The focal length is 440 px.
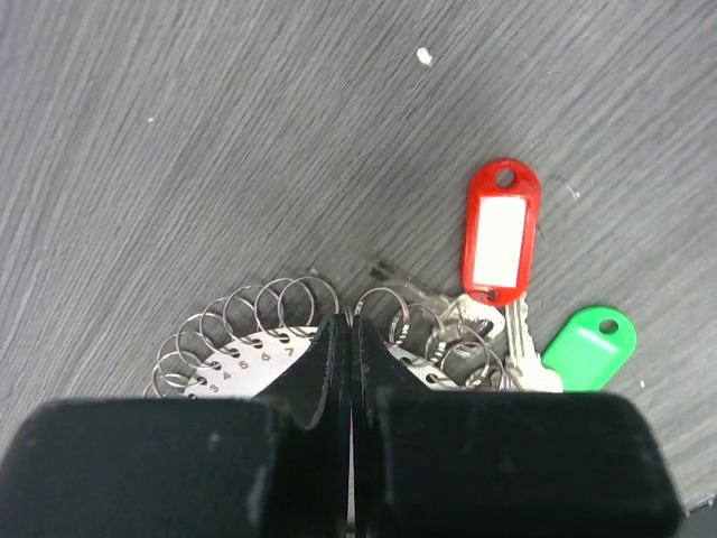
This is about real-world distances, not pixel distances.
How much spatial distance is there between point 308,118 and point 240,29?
34 millimetres

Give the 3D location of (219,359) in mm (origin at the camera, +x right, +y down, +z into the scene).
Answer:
(-58, 36, 183)

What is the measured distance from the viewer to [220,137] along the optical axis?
0.15m

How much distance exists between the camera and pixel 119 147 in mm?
159

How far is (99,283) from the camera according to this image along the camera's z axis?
0.18 metres

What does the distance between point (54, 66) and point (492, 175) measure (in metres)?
0.15

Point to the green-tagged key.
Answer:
(590, 351)

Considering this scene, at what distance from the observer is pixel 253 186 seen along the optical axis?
6.11 inches

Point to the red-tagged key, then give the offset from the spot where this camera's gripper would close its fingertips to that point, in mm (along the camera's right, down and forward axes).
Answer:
(501, 230), offset (48, -31, -9)

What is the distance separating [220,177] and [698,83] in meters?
0.15

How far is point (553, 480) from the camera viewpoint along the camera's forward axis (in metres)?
0.03

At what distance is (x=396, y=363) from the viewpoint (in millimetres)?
101

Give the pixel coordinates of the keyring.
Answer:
(241, 356)

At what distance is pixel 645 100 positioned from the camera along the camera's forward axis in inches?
4.88

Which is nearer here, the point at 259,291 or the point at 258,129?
the point at 258,129

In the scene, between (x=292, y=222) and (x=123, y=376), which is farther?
(x=123, y=376)

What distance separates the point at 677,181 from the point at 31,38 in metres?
0.22

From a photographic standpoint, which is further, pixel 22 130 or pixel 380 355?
pixel 22 130

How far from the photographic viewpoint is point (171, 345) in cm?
18.8

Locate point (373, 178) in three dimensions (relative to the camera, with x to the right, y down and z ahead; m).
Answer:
(0.005, -0.031, 0.146)
